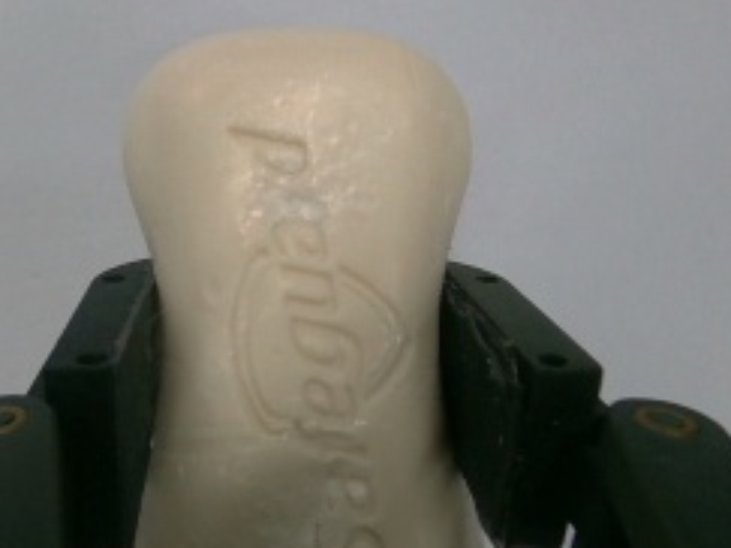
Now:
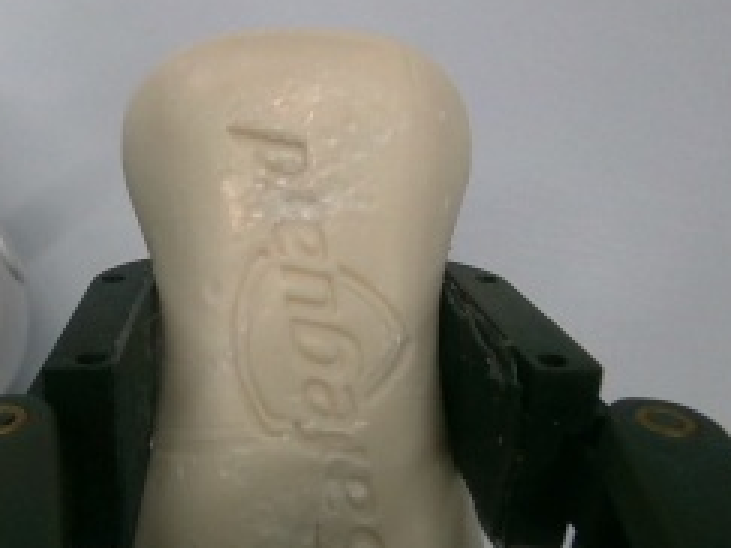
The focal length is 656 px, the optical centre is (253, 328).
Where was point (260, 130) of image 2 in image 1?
moved
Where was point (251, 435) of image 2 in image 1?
moved
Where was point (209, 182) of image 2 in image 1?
moved
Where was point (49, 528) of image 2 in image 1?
on the gripper
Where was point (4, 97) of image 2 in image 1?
out of view
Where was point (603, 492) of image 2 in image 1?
on the gripper
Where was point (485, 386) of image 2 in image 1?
on the gripper
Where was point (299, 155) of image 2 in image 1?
moved
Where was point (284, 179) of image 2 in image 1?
moved
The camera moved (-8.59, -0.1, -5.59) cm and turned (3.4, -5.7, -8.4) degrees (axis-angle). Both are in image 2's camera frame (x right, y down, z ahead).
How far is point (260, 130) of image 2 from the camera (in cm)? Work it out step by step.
In image 1: it moved, so can't triangulate
Depth ≈ 8.1 cm
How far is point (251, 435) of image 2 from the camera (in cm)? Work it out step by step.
In image 1: it moved, so can't triangulate
Depth ≈ 8.0 cm
